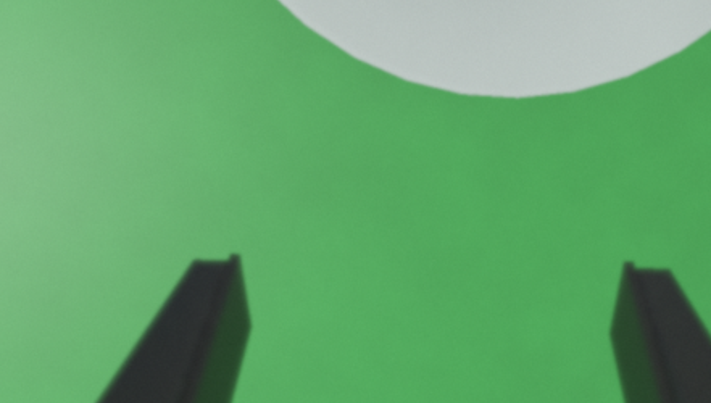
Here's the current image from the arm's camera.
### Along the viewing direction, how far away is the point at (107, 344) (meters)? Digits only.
0.333

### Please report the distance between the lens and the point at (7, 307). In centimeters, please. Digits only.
33.0

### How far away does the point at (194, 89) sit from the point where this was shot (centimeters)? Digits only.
29.9

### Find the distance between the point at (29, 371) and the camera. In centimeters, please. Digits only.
33.8

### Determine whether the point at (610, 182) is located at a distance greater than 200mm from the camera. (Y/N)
Y

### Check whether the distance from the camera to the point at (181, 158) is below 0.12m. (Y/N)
N

